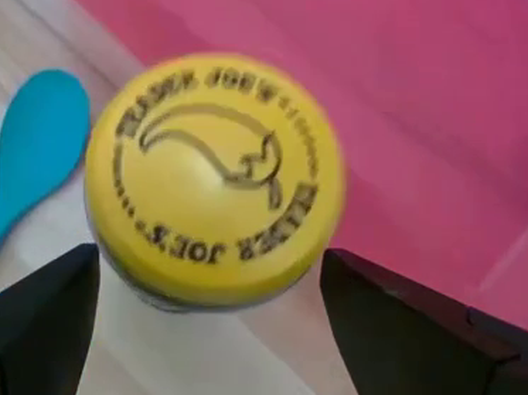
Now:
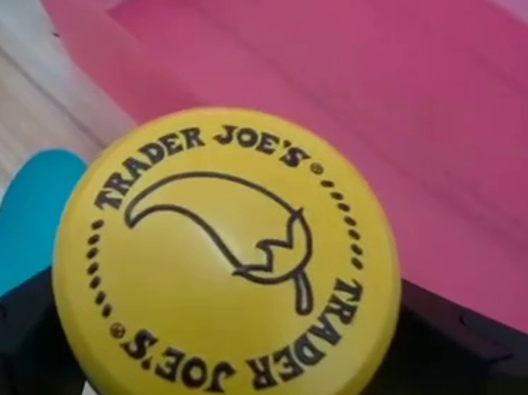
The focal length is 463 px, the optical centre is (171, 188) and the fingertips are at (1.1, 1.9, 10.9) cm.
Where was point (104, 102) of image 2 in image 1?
[95, 29]
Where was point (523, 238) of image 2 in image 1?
[458, 154]
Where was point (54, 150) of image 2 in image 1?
[50, 71]
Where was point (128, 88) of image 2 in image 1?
[122, 18]
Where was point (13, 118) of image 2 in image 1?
[10, 42]
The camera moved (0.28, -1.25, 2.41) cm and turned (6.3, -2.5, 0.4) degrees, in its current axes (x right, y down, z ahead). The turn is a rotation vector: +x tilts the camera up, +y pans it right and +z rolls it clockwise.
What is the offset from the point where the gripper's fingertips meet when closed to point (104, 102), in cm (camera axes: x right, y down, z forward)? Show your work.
In image 1: (95, 29)
Lens distortion: small
Without the rotation = (95, 29) rotated by (-6.3, 2.5, -0.4) degrees = (117, 85)
Parallax in y = 85 - 102 = -17 px
Pixels from centre = 85 - 188 = -103 px
Depth = (focal length × move down - pixels from centre × move ahead) / parallax = (463 × (-1.25) - (-103) × 2.41) / (-17) = (-578.75 - (-248.23)) / (-17) = -330.52 / (-17) = 19.4 cm
Right of the camera = (x - centre x) × depth / focal length = (104 - 171) × 19.4 / 463 = -2.8 cm
Down from the camera = (y - centre y) × depth / focal length = (102 - 188) × 19.4 / 463 = -3.6 cm
Offset = (right, down, depth) - fingertips = (-2.8, -3.6, 19.4) - (1.1, 1.9, 10.9) = (-3.9, -5.5, 8.5) cm
Between the fingers? no
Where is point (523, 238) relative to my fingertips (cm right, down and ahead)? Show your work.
In image 1: (458, 154)
Lens distortion: small
Without the rotation = (458, 154) rotated by (-6.3, 2.5, -0.4) degrees = (486, 203)
Parallax in x = 486 - 523 = -37 px
Pixels from centre = 486 - 171 = 315 px
Depth = (focal length × move right - pixels from centre × move ahead) / parallax = (463 × 0.28 - 315 × 2.41) / (-37) = (129.64 - 759.15) / (-37) = -629.51 / (-37) = 17.0 cm
Right of the camera ≈ 13.1 cm
Down from the camera ≈ 1.9 cm
Offset = (right, down, depth) - fingertips = (13.1, 1.9, 17.0) - (1.1, 1.9, 10.9) = (12.0, 0.0, 6.1) cm
Between the fingers? no
